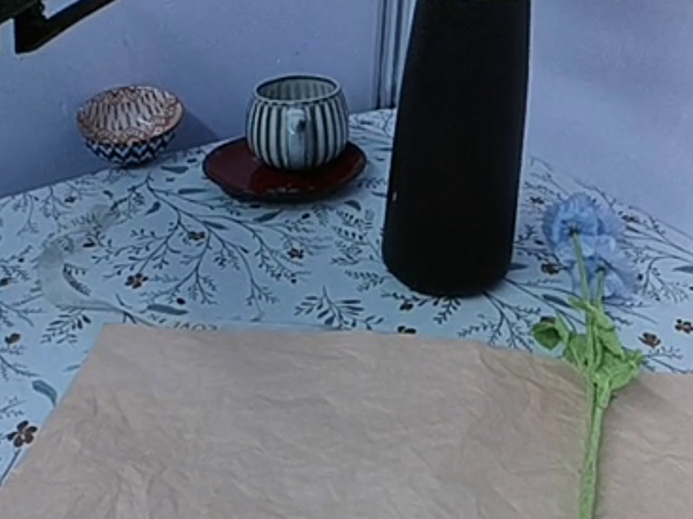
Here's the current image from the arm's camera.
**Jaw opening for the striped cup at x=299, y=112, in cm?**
Approximately 9.4 centimetres

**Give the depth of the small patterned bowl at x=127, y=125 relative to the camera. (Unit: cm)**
Approximately 60.9 centimetres

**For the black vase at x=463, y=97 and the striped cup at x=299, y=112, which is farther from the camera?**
The striped cup

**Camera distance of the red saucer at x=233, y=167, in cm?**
Approximately 58.9 centimetres

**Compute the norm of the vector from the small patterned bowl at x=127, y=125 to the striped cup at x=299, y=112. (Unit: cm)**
Approximately 21.2 centimetres

